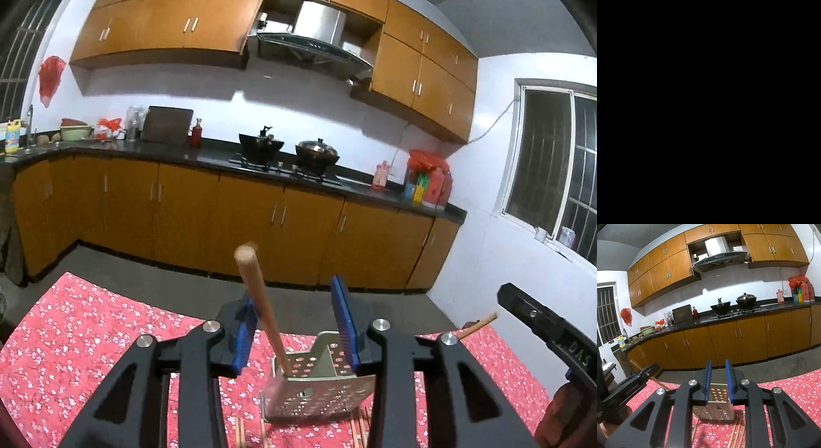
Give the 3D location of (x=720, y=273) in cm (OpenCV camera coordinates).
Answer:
(18.3, -111.8, 164.7)

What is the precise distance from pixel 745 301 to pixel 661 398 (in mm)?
1531

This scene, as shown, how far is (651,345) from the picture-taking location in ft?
5.768

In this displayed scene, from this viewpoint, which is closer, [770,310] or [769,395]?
[769,395]

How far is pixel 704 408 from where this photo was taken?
24.1 centimetres

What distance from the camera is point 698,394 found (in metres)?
0.071

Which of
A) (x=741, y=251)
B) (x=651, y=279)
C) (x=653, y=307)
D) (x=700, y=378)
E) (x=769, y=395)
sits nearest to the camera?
(x=769, y=395)

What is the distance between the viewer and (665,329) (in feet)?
5.817

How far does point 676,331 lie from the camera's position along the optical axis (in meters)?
1.542

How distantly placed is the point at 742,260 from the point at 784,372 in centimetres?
180.6

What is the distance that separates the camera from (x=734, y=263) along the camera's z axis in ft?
4.876

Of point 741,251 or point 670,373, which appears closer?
point 741,251

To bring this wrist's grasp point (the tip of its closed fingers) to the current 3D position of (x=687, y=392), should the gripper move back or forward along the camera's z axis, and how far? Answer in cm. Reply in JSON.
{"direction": "back", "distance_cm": 6.0}

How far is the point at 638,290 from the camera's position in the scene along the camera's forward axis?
1.712 meters

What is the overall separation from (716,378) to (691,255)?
1974 millimetres

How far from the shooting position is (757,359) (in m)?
1.428

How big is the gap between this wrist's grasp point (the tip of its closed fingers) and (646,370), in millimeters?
142

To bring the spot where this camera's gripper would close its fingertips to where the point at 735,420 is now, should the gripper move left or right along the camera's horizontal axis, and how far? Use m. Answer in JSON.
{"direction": "right", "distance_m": 0.065}

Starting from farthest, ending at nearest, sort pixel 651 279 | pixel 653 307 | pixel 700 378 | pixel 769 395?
pixel 653 307 > pixel 651 279 > pixel 700 378 > pixel 769 395

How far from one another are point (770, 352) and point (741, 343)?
1.540 ft

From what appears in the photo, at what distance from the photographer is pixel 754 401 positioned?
0.183 ft

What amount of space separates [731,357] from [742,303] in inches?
32.07

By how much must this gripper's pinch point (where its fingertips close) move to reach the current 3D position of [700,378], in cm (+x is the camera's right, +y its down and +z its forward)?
(-2.1, 0.1, -3.9)

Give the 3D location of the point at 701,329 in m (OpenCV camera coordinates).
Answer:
(-0.110, -0.083, 1.443)

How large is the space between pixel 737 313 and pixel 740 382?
1.366 m

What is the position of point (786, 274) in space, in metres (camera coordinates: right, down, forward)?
(1.410, -1.165, 1.325)

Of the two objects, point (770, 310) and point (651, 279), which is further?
point (651, 279)
